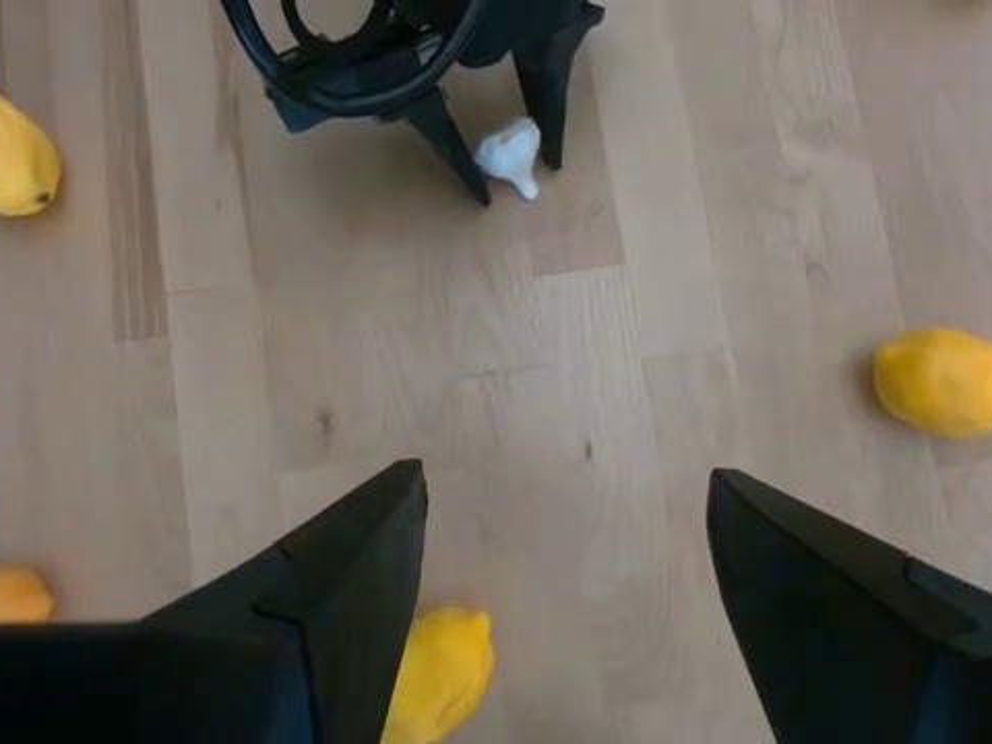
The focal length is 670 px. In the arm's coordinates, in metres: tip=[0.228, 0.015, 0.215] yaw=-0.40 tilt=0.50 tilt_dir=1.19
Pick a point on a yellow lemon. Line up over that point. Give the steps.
Yellow lemon: pixel (951, 389)
Where the gripper would land: (541, 478)
Error right in the picture ≈ 0.184 m
Error up in the picture ≈ 0.040 m
Picture right, in the arm's axes = (cos(yaw), sin(yaw)) = (cos(-0.40), sin(-0.40)) = (0.921, -0.389)
Picture up, in the arm's axes = (-sin(yaw), cos(yaw)) = (0.389, 0.921)
Move = error right × picture right + error up × picture up = 0.184 × (0.921, -0.389) + 0.040 × (0.389, 0.921) = (0.185, -0.035) m
New position = tip + move = (0.228, 0.015) + (0.185, -0.035) = (0.413, -0.020) m
Distance to move = √(0.185² + (-0.035)²) = 0.188 m
Lined up already (within 0.02 m)? 0.188 ≥ 0.02, so no
